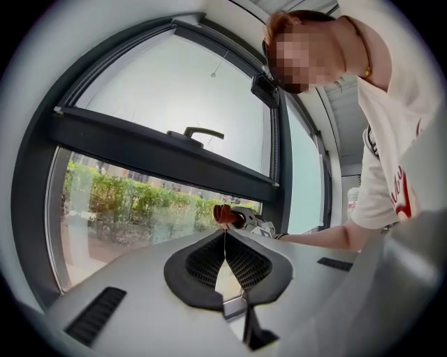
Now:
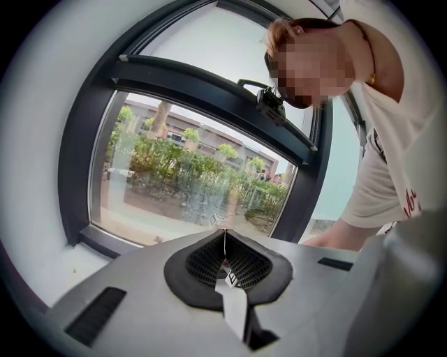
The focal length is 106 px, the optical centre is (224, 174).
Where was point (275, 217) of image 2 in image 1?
hidden
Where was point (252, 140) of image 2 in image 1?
[208, 191]
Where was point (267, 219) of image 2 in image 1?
hidden
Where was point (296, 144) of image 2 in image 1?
[256, 187]
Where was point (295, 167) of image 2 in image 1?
[260, 203]
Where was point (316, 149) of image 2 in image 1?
[277, 185]
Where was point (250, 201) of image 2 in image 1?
hidden
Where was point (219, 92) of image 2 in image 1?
[161, 152]
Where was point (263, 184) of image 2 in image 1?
hidden
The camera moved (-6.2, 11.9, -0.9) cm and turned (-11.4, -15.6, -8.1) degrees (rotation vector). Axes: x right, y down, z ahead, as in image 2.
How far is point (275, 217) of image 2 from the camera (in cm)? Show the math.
Same point in image 1: hidden, so can't triangulate
Depth by eye: about 50.1 cm
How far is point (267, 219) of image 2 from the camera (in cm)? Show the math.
Same point in image 1: hidden, so can't triangulate
Depth by eye: about 49.3 cm
